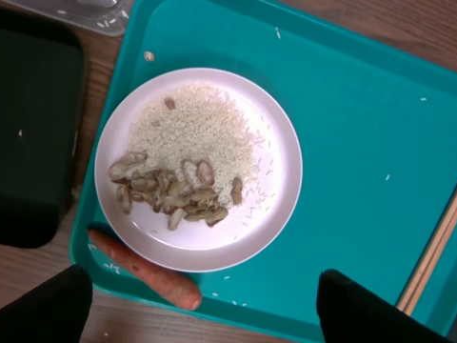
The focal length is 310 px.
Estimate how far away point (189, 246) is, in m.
0.308
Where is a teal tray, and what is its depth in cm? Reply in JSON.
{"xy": [389, 114], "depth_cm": 30.2}
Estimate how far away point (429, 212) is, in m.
0.324
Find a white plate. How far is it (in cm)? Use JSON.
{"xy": [197, 248], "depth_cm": 30.9}
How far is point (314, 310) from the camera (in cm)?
33.8
